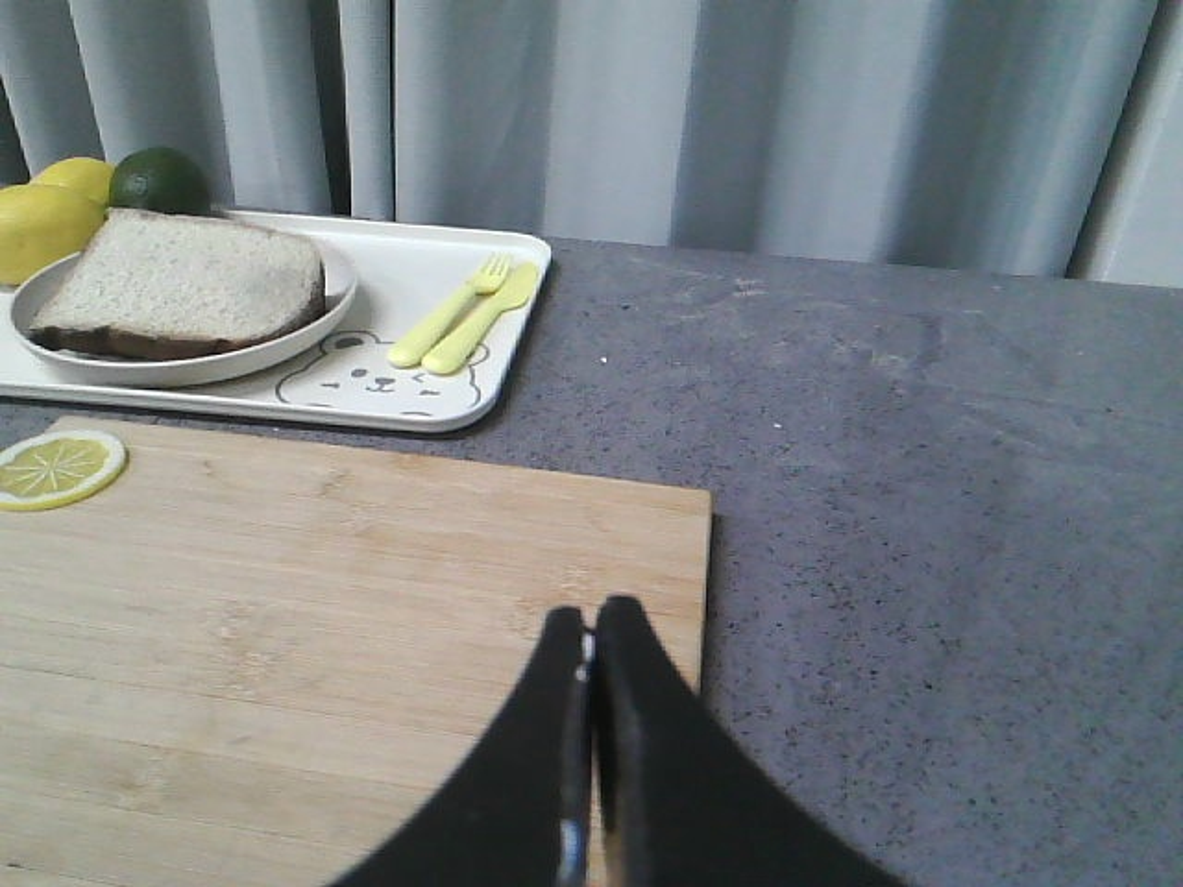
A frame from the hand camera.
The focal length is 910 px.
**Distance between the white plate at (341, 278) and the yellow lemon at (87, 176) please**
8 in.

